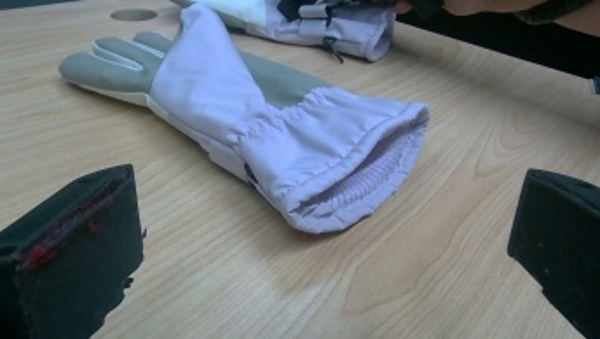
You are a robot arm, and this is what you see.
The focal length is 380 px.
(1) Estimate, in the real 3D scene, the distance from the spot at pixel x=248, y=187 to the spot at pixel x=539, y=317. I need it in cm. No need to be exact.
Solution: 14 centimetres
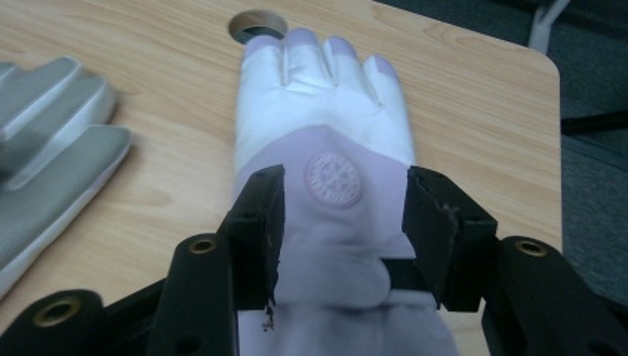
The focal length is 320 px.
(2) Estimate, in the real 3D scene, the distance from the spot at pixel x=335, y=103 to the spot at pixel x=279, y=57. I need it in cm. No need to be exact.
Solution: 6 centimetres
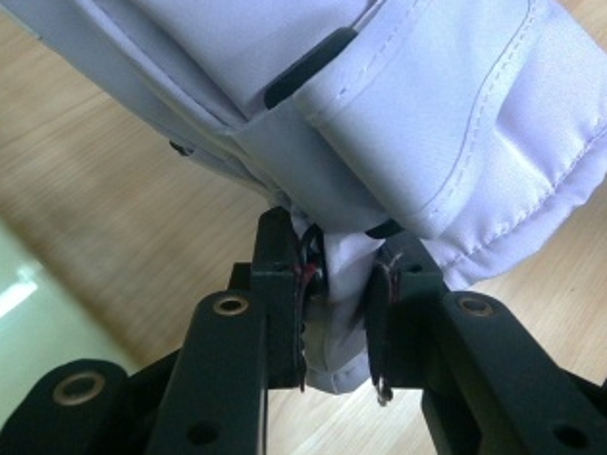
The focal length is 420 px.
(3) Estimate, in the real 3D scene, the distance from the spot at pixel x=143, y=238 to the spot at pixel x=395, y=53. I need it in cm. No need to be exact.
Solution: 19 centimetres
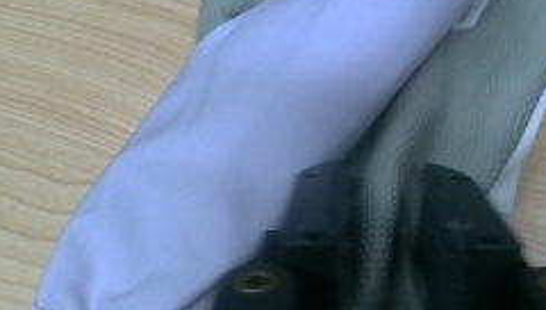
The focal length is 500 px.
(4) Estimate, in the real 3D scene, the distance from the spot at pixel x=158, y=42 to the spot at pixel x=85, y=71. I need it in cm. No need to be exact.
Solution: 3 centimetres
